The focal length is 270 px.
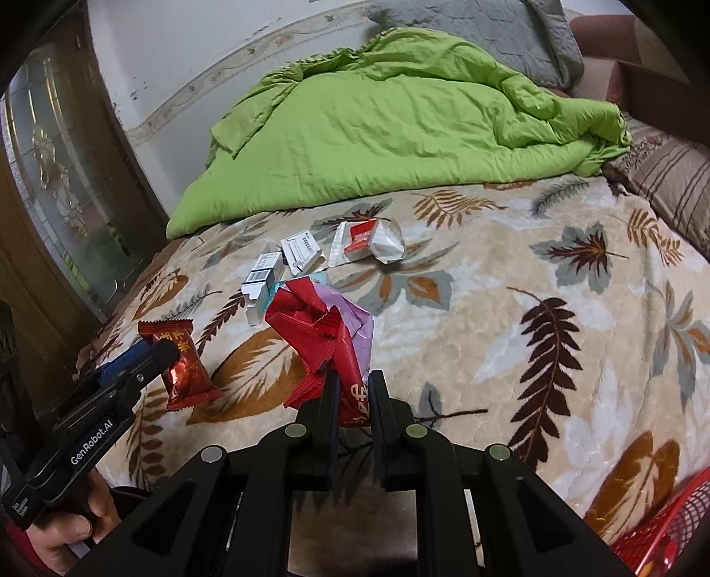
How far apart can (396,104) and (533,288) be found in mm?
536

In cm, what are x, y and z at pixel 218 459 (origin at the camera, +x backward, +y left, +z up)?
(-6.3, 3.8, -4.4)

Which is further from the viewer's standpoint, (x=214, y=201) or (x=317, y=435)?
(x=214, y=201)

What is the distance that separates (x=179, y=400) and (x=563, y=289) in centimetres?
35.7

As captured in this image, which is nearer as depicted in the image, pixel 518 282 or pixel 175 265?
pixel 518 282

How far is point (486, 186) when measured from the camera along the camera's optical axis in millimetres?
422

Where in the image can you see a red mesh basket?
[666,528]

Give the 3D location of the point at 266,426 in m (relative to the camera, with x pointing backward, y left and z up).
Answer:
(-0.207, 0.071, -0.101)

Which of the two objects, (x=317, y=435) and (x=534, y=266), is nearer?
(x=317, y=435)

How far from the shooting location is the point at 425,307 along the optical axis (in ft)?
0.856

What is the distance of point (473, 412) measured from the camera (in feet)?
0.553

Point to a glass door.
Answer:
(62,187)

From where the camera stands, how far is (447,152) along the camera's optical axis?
0.466m

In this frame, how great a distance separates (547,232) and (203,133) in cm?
118.9

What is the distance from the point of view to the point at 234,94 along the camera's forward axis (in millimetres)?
716

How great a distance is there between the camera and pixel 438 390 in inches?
7.48

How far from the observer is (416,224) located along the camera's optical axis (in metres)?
0.384

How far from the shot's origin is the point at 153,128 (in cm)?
78.3

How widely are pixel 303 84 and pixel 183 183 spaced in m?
0.779
